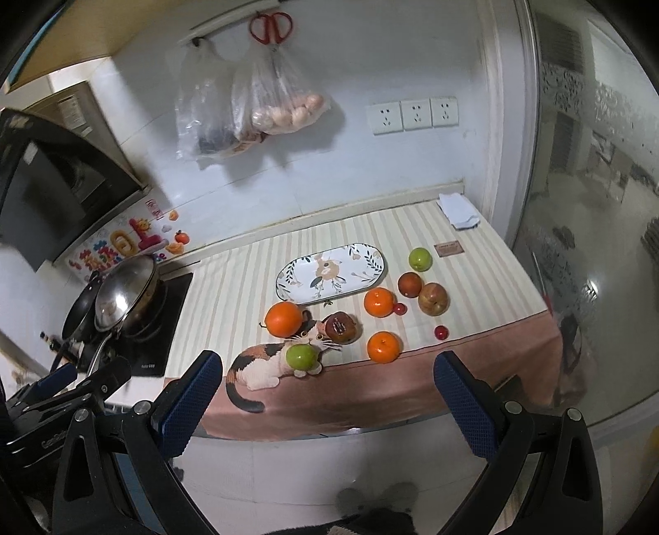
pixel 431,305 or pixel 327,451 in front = Pixel 431,305.
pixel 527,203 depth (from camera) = 55.9 cm.
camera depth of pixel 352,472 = 89.2 cm.
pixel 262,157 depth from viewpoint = 61.8 cm.
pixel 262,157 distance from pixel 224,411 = 63.8 cm.
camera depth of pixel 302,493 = 86.0 cm.
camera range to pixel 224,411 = 46.6 cm.
